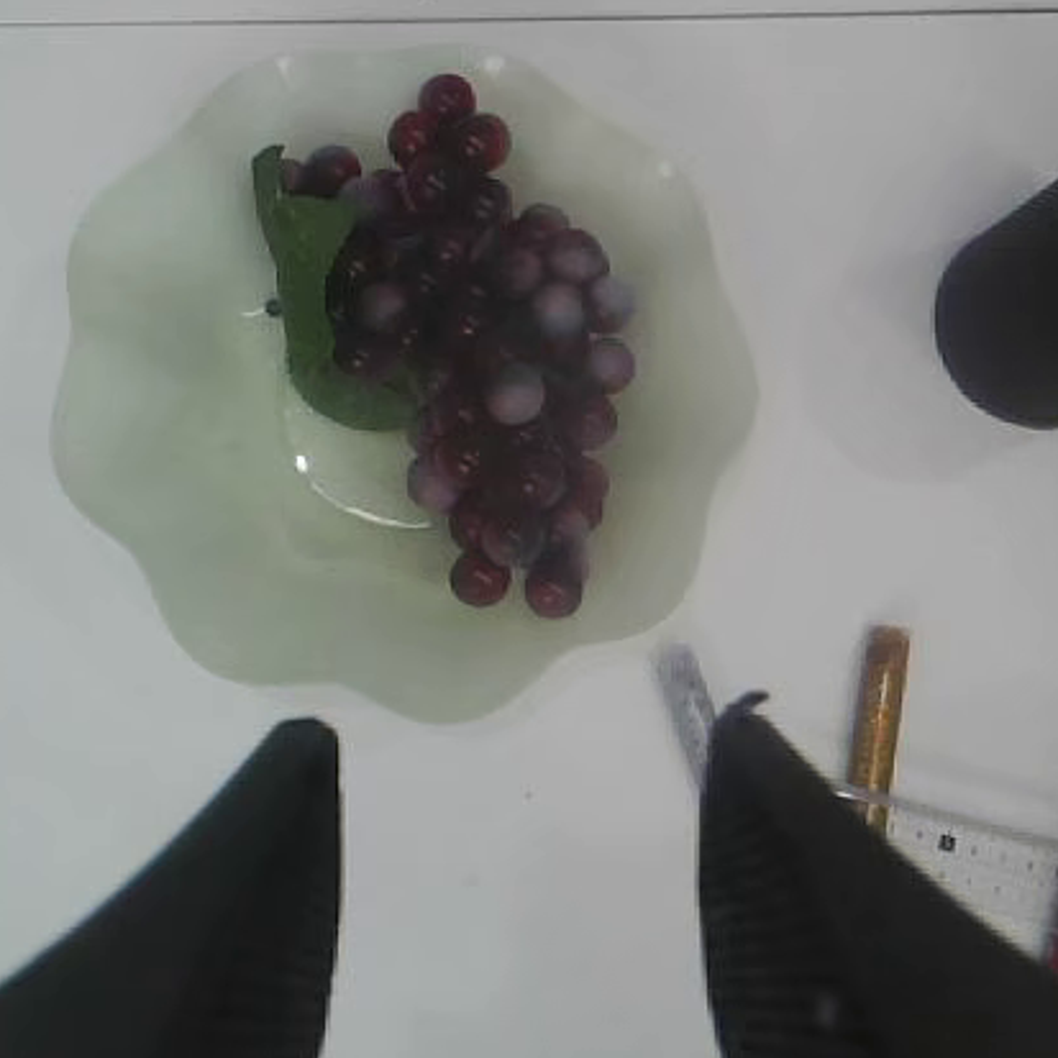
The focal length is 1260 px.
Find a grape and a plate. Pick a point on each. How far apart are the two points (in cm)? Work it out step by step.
Grape: at (610, 365), depth ≈ 39.2 cm
Plate: at (275, 536), depth ≈ 42.7 cm
Offset across the image ≈ 12.4 cm
Depth offset = 42.7 - 39.2 = 3.5 cm
Distance = √(offset across the image² + depth offset²) = √(12.4² + 3.5²) = 12.9 cm
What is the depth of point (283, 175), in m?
0.398
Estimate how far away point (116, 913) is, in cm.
8.4
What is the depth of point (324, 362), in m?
0.406
